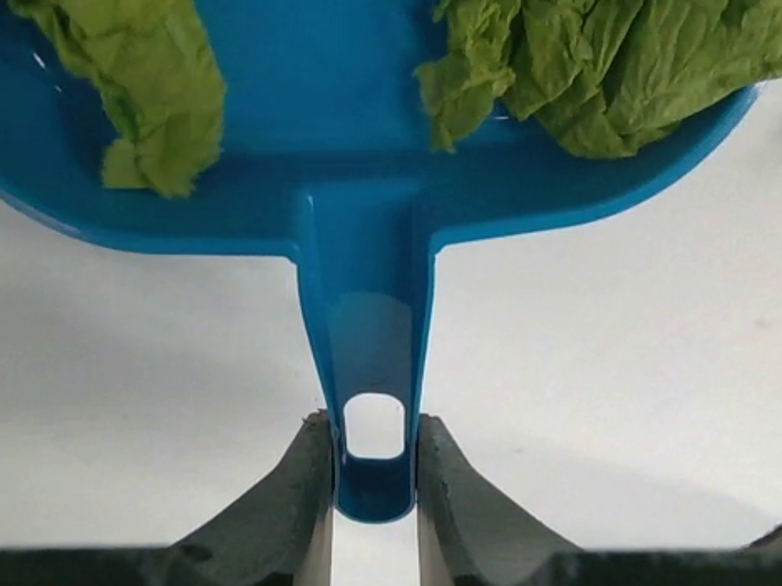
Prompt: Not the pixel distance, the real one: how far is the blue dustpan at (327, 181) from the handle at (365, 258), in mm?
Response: That's roughly 14 millimetres.

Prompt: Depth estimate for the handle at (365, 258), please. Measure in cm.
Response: About 10.6 centimetres from the camera.

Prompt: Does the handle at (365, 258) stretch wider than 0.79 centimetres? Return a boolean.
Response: true

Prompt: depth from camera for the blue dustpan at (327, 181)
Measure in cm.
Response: I'd estimate 10.1 centimetres.

